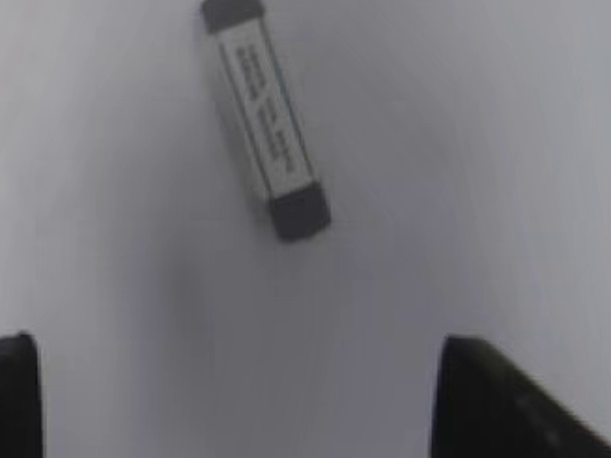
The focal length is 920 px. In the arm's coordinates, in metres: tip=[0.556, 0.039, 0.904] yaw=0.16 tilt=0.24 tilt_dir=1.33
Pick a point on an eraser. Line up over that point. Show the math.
Eraser: at (283, 176)
Spot straight below the gripper: (182, 221)
Error right in the image ≈ 0.025 m
Error up in the image ≈ 0.013 m
Image right, in the arm's axes = (cos(yaw), sin(yaw)) = (cos(0.16), sin(0.16)) = (0.987, 0.159)
Image up, in the arm's axes = (-sin(yaw), cos(yaw)) = (-0.159, 0.987)
Move = error right × image right + error up × image up = 0.025 × (0.987, 0.159) + 0.013 × (-0.159, 0.987) = (0.023, 0.017) m
Target = tip + move = (0.556, 0.039) + (0.023, 0.017) = (0.579, 0.056) m
Distance to move = √(0.023² + 0.017²) = 0.029 m
Lined up already (within 0.02 m)? 0.029 ≥ 0.02, so no
